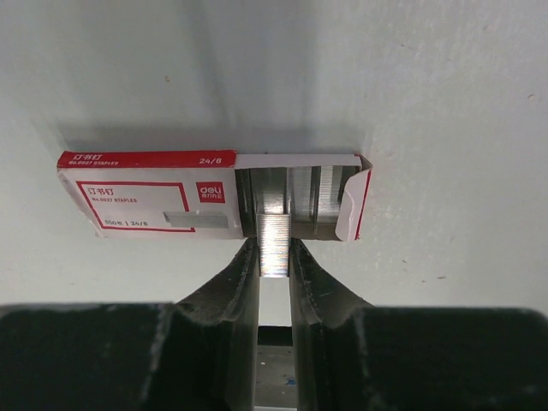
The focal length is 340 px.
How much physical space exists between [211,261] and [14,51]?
11.4 cm

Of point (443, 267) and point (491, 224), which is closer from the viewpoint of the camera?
point (491, 224)

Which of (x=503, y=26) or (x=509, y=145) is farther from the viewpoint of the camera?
(x=509, y=145)

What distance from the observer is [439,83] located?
0.351 ft

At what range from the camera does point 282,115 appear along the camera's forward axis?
117 millimetres

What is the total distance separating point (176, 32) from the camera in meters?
0.10

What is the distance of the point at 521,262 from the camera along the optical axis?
0.528ft

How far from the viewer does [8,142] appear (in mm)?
130

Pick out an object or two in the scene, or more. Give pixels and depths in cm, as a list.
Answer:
- red-and-white staple box (145,201): 13.6 cm

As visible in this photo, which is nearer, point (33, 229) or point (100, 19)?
point (100, 19)

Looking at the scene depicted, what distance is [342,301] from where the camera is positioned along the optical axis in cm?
7.8

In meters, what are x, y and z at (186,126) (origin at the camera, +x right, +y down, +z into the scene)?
(-0.033, -0.030, 0.122)

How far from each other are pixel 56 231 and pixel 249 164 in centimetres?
11.1

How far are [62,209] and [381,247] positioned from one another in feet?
0.49

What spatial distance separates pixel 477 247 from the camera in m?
0.16

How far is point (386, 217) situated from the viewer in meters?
0.15

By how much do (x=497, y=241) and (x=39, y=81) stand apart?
0.643ft

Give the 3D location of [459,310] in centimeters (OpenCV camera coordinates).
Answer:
(1.8, 1.0, 3.3)
